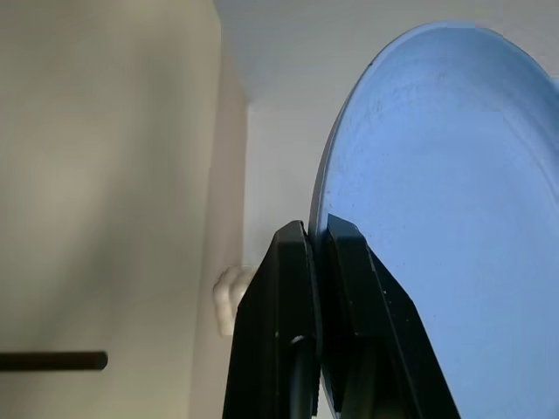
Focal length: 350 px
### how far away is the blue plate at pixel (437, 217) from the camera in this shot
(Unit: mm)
Close to 141 mm.

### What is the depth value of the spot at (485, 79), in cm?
Maybe 15.7 cm.

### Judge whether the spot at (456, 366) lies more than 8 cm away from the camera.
yes

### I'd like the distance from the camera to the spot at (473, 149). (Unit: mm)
Estimated at 159 mm.

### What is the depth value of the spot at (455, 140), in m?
0.155 m or so.

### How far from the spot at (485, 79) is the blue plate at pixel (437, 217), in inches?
Roughly 2.8 in.

